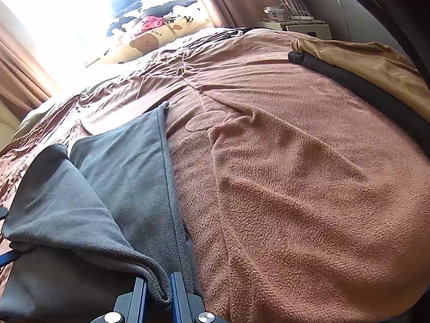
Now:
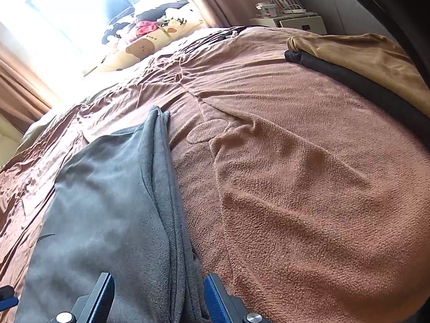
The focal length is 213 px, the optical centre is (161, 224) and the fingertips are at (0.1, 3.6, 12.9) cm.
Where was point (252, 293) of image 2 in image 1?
[248, 274]
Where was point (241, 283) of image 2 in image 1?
[236, 263]
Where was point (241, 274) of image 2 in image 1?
[237, 255]
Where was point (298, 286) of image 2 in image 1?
[295, 270]
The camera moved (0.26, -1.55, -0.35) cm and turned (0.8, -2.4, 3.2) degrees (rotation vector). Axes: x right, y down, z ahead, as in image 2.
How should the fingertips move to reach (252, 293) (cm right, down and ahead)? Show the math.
Match in image 1: (248, 274)
Lens distortion: too large to triangulate
Depth by eye ≈ 12.8 cm
Right of the camera ≈ 6.1 cm
Down from the camera ≈ 4.6 cm
From the fingertips = (right, down, depth) - fingertips = (6.1, 4.6, 12.8) - (0.1, 3.6, 12.9) = (6.0, 1.0, -0.1) cm
Between the fingers? no
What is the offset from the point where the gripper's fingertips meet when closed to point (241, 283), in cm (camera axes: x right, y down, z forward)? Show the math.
Match in image 1: (236, 263)
Lens distortion: too large to triangulate
Depth by eye ≈ 13.7 cm
Right of the camera ≈ 5.6 cm
Down from the camera ≈ 4.1 cm
From the fingertips = (right, down, depth) - fingertips = (5.6, 4.1, 13.7) - (0.1, 3.6, 12.9) = (5.5, 0.5, 0.8) cm
Between the fingers? no
